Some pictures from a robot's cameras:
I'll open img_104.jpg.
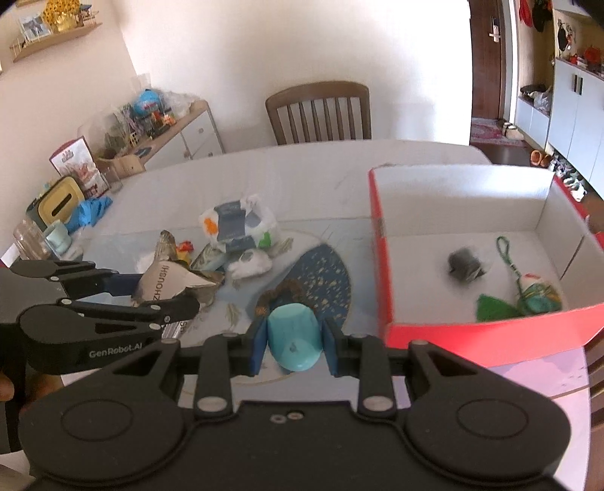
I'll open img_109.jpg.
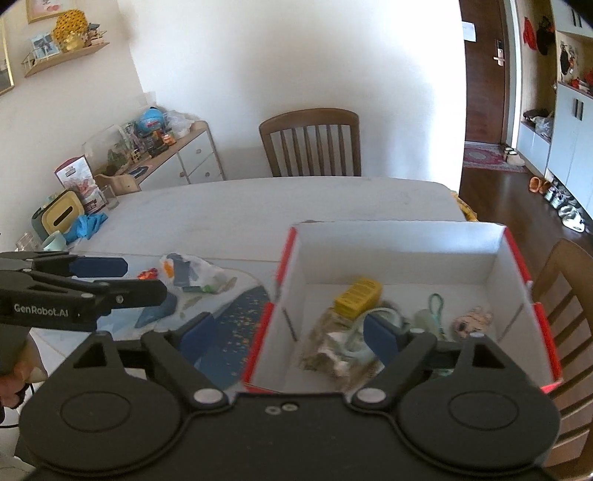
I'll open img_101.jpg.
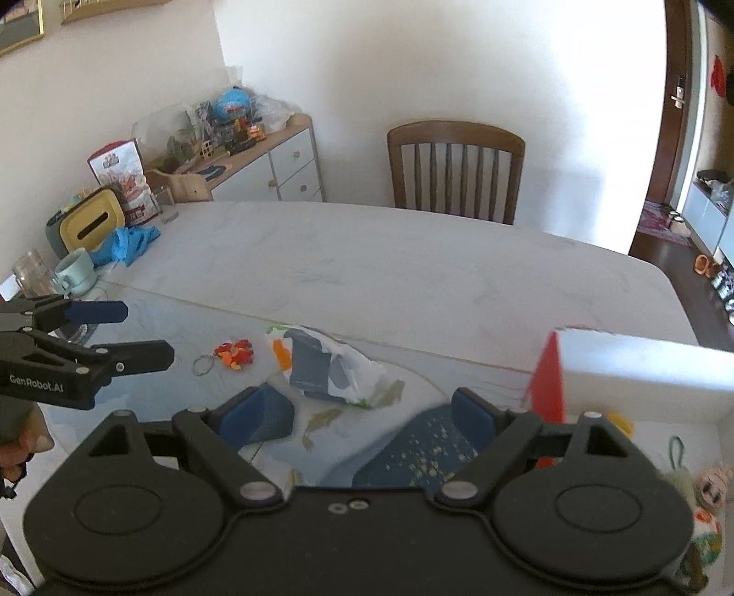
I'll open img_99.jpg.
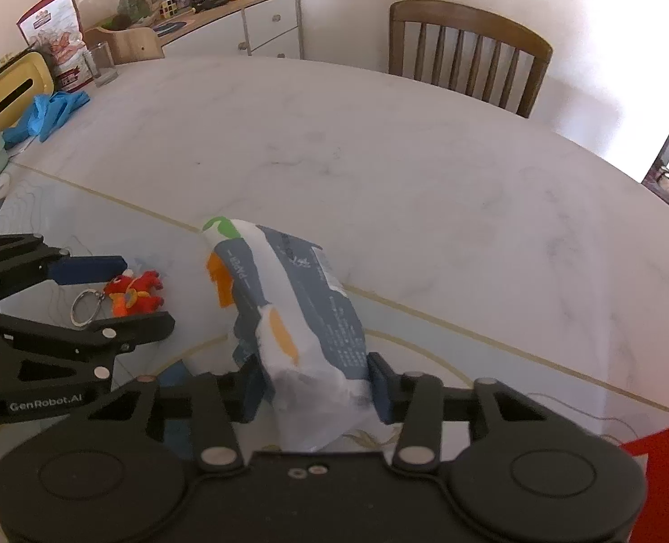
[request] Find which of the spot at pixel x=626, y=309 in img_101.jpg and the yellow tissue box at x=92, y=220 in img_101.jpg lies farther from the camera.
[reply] yellow tissue box at x=92, y=220 in img_101.jpg
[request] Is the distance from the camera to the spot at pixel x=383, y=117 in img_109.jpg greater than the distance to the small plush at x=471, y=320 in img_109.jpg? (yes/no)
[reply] yes
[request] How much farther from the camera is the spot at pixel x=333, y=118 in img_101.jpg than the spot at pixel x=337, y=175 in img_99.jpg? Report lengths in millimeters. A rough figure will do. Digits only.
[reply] 874
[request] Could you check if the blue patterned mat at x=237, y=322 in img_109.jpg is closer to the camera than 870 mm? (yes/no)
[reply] yes
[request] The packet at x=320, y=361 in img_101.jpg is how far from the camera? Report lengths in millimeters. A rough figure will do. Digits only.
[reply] 299
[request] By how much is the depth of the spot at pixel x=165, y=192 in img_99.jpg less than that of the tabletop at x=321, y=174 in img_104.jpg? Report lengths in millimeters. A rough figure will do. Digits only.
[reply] 286
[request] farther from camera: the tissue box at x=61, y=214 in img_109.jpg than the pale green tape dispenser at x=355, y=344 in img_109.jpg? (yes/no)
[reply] yes
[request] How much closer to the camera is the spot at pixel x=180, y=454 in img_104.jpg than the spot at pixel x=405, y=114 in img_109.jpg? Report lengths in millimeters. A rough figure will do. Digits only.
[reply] 1021
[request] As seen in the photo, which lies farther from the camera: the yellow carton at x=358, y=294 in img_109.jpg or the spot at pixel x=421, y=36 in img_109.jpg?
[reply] spot at pixel x=421, y=36 in img_109.jpg
